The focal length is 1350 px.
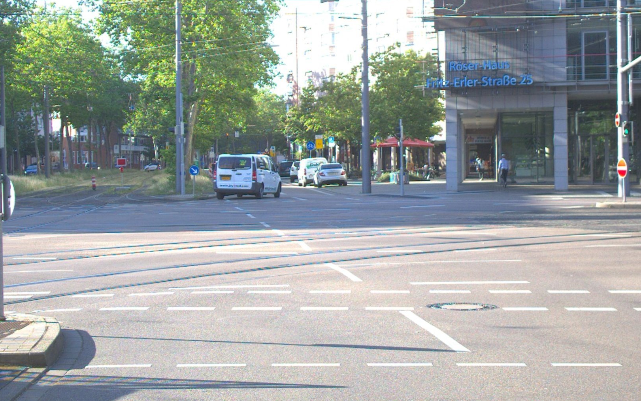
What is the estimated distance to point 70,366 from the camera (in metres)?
10.4

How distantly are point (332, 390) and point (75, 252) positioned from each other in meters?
15.1

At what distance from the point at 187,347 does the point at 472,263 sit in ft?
30.3

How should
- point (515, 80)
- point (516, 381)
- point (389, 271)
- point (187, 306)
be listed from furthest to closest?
1. point (515, 80)
2. point (389, 271)
3. point (187, 306)
4. point (516, 381)

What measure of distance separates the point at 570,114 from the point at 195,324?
51.5 meters

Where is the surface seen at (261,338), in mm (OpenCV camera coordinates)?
(-524, 1212, 12023)

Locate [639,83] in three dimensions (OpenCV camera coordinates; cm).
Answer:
(1455, -529, 6191)

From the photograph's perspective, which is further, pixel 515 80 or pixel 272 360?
pixel 515 80

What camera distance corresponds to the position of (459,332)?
487 inches

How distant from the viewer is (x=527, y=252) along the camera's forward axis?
22596 mm

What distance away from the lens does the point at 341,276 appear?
18341mm

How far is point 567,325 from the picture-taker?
13012 millimetres

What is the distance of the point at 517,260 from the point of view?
2066 centimetres

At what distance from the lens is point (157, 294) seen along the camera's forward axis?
16254mm

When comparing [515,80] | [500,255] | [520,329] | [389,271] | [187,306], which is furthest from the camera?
[515,80]

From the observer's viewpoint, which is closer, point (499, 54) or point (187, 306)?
point (187, 306)

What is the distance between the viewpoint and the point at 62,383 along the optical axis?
9.62 meters

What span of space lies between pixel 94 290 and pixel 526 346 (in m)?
7.15

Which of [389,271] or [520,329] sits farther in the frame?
[389,271]

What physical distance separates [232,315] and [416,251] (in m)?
9.78

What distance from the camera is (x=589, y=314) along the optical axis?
14.0m

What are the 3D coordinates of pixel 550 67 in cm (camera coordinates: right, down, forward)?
(1070, -615, 6308)

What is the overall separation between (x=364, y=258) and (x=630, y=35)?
3942 cm
